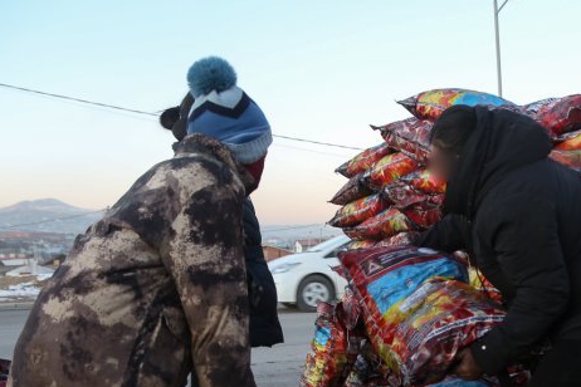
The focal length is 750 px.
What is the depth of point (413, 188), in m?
4.523
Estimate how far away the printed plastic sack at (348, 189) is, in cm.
560.2
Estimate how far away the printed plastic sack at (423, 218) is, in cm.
444.1
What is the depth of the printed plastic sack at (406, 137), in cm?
465.2
